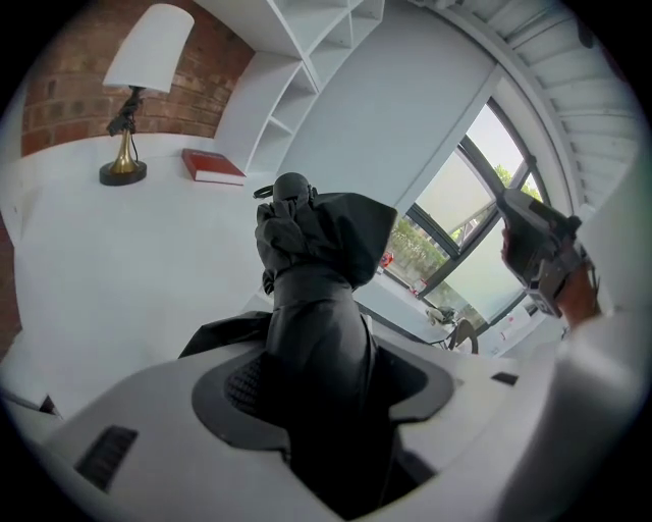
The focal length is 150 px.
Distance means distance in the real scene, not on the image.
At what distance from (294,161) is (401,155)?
2.473 ft

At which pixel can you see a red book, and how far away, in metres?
[212, 165], 0.387 metres

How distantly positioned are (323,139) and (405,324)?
1.995 meters

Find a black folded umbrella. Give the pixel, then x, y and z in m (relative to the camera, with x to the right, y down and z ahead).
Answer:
(315,296), at (-0.006, 0.019, 0.083)

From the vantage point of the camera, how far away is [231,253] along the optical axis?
259 millimetres

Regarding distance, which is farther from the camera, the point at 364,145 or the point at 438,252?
the point at 438,252

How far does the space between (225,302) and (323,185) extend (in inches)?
41.77

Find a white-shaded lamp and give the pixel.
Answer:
(127, 111)

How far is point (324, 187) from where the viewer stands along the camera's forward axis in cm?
105.7

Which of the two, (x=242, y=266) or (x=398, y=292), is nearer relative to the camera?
(x=242, y=266)

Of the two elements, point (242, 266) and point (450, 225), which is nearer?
point (242, 266)

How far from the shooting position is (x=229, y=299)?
20.0cm

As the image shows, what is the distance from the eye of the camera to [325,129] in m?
0.856

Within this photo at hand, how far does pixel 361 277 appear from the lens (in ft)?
0.323

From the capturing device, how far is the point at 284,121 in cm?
63.3

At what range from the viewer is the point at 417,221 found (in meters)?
1.348

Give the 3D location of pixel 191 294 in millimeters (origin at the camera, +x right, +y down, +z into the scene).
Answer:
(-182, 44, 167)

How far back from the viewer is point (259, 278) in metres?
0.258

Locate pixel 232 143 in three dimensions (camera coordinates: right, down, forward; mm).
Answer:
(-382, -488, 485)

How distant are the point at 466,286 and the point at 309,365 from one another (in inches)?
97.82
